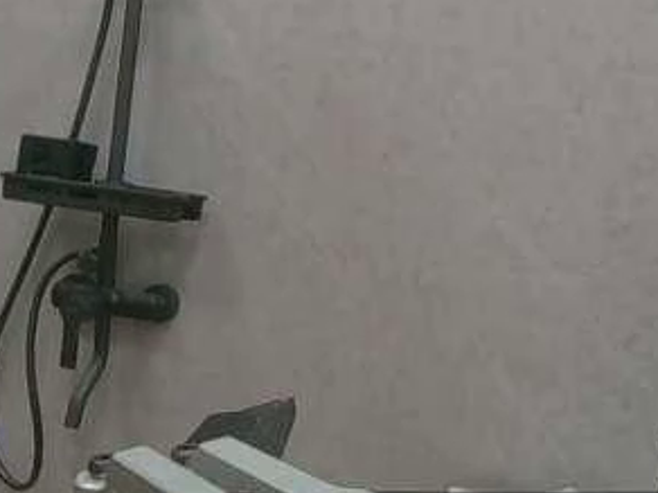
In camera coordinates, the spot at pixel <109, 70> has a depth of 1.45 m.
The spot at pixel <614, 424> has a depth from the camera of 1.28 m.
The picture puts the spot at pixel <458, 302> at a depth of 1.33 m.
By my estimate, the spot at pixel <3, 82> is 1.50 m from the camera.
